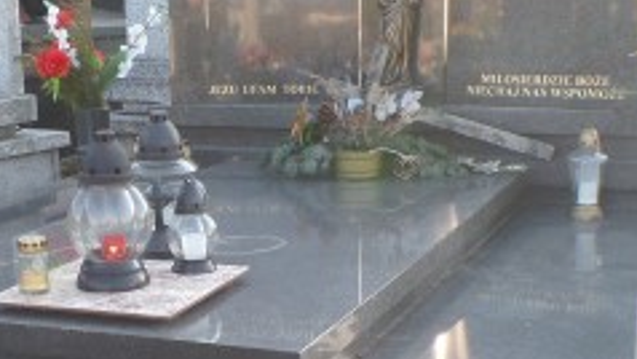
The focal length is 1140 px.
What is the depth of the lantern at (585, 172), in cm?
344.6
